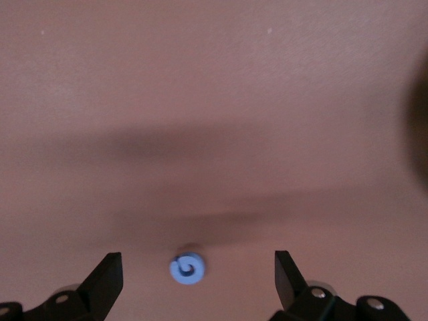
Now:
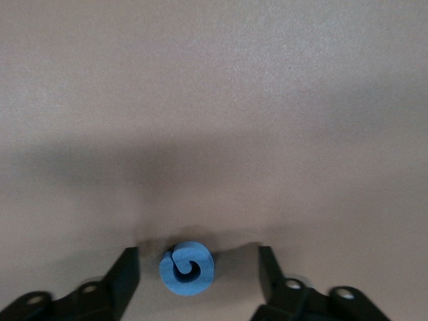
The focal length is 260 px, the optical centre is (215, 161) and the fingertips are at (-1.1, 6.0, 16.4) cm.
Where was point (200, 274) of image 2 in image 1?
[195, 272]
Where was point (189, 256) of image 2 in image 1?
[188, 261]
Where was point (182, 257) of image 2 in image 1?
[184, 261]
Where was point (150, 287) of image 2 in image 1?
[163, 277]
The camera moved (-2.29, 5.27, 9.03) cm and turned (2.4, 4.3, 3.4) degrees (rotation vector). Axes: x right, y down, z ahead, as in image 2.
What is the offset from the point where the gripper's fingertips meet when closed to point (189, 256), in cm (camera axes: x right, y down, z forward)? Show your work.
In image 1: (188, 261)
Lens distortion: small
With the camera's turn undone = (188, 261) rotated by (-2.4, -4.3, -3.4) degrees = (174, 277)
Disparity in y = 277 - 256 = 21 px
Pixels from centre = 277 - 161 = 116 px
Depth = (focal length × move down - pixels from centre × move ahead) / disparity = (260 × 5.27 - 116 × 9.03) / 21 = (1370.2 - 1047.48) / 21 = 322.72 / 21 = 15.4 cm
Right of the camera = (x - centre x) × depth / focal length = (189 - 215) × 15.4 / 260 = -1.5 cm
Down from the camera = (y - centre y) × depth / focal length = (256 - 161) × 15.4 / 260 = 5.6 cm
From the fingertips = (right, down, depth) - fingertips = (-1.5, 5.6, 15.4) - (-1.1, 6.0, 16.4) = (-0.4, -0.4, -1.0) cm
Between the fingers? yes
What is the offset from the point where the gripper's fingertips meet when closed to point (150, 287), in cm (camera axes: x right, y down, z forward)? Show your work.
In image 1: (163, 277)
Lens distortion: small
With the camera's turn undone = (163, 277) rotated by (-2.4, -4.3, -3.4) degrees = (149, 296)
Disparity in y = 296 - 287 = 9 px, too small to triangulate
Estimated depth ≈ 16.2 cm
Right of the camera = (x - centre x) × depth / focal length = (150 - 215) × 16.2 / 260 = -4.0 cm
Down from the camera = (y - centre y) × depth / focal length = (287 - 161) × 16.2 / 260 = 7.9 cm
From the fingertips = (right, down, depth) - fingertips = (-4.0, 7.9, 16.2) - (-1.1, 6.0, 16.4) = (-2.9, 1.9, -0.2) cm
Between the fingers? no
